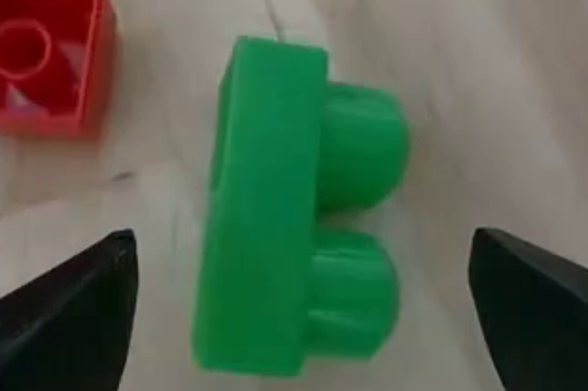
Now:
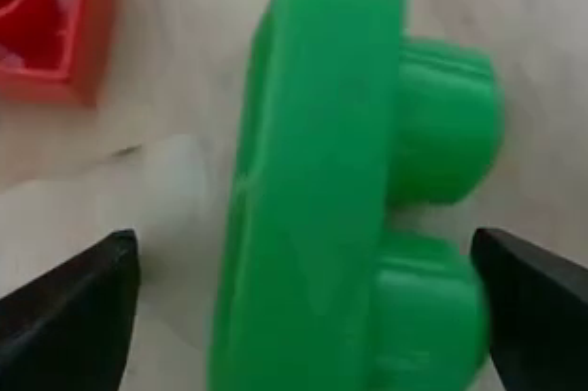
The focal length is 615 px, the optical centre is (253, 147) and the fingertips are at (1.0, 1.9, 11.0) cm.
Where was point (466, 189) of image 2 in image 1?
[381, 196]
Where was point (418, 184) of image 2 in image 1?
[347, 193]
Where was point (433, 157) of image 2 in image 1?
[357, 173]
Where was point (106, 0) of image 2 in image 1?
[107, 62]
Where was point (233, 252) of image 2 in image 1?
[208, 246]
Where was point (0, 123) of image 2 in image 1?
[24, 158]
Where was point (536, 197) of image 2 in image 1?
[444, 201]
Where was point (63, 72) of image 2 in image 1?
[77, 118]
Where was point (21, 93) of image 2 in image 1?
[42, 134]
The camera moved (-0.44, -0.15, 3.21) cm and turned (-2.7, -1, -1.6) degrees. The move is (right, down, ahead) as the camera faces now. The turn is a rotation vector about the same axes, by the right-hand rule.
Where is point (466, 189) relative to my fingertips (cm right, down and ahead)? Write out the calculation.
Same point in image 1: (381, 196)
Lens distortion: small
With the camera's turn undone = (381, 196) rotated by (2.7, 1, 1.6) degrees = (391, 171)
Shift in x = 391 − 466 = -75 px
Pixels from centre = 391 − 253 = 138 px
Depth = (focal length × move right − pixels from centre × move ahead) / shift = (615 × (-0.44) − 138 × 3.21) / (-75) = (-270.6 − 442.98) / (-75) = -713.58 / (-75) = 9.5 cm
Right of the camera = (x − centre x) × depth / focal length = (466 − 253) × 9.5 / 615 = 3.3 cm
Down from the camera = (y − centre y) × depth / focal length = (189 − 147) × 9.5 / 615 = 0.6 cm
From the fingertips = (right, down, depth) − fingertips = (3.3, 0.6, 9.5) − (1.0, 1.9, 11.0) = (2.3, -1.3, -1.5) cm
Between the fingers? maybe
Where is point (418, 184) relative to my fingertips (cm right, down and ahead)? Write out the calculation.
Same point in image 1: (347, 193)
Lens distortion: small
With the camera's turn undone = (347, 193) rotated by (2.7, 1, 1.6) degrees = (357, 167)
Shift in x = 357 − 418 = -61 px
Pixels from centre = 357 − 253 = 104 px
Depth = (focal length × move right − pixels from centre × move ahead) / shift = (615 × (-0.44) − 104 × 3.21) / (-61) = (-270.6 − 333.84) / (-61) = -604.44 / (-61) = 9.9 cm
Right of the camera = (x − centre x) × depth / focal length = (418 − 253) × 9.9 / 615 = 2.7 cm
Down from the camera = (y − centre y) × depth / focal length = (184 − 147) × 9.9 / 615 = 0.6 cm
From the fingertips = (right, down, depth) − fingertips = (2.7, 0.6, 9.9) − (1.0, 1.9, 11.0) = (1.7, -1.3, -1.1) cm
Between the fingers? maybe
